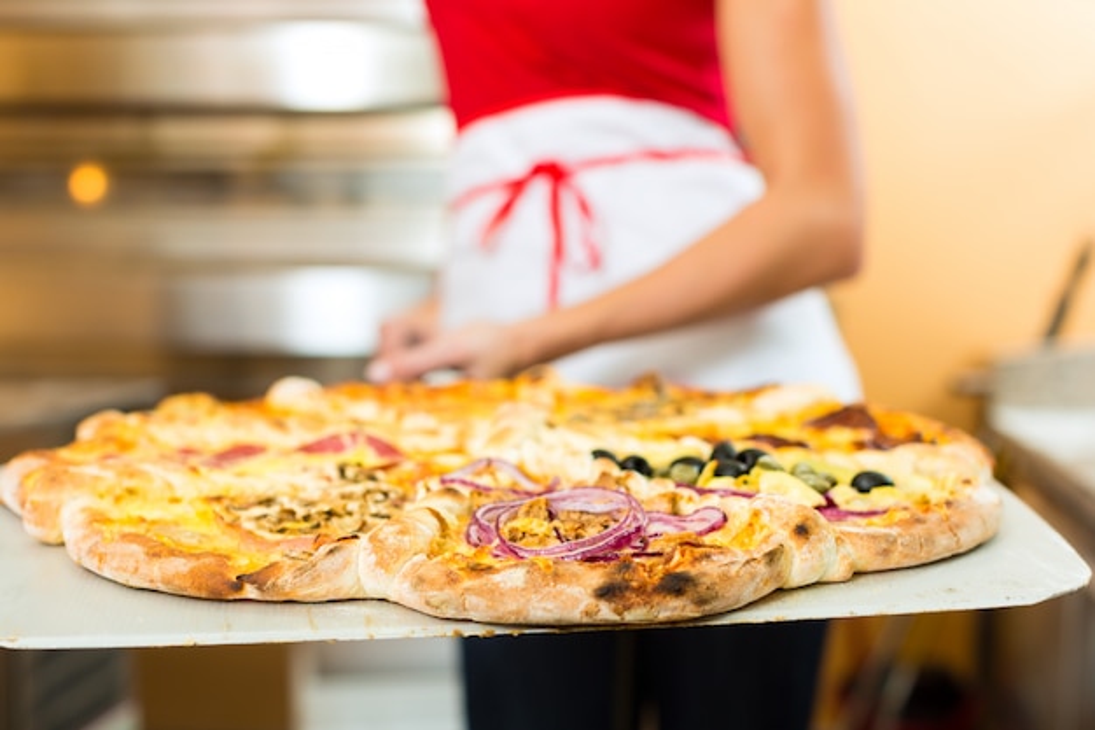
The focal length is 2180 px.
1. What is the distance between the camera and the white apron at pixel (613, 233)?
[A] 174 cm [B] 122 cm
A
2. Would you say point (35, 592) or point (829, 56) is farther from the camera?
[A] point (35, 592) [B] point (829, 56)
B
3. What distance is point (474, 53) from the camera at?
[A] 175 cm [B] 299 cm
A
4. Looking at this photo, what's the depth of point (723, 589)?
[A] 117 cm [B] 249 cm
A
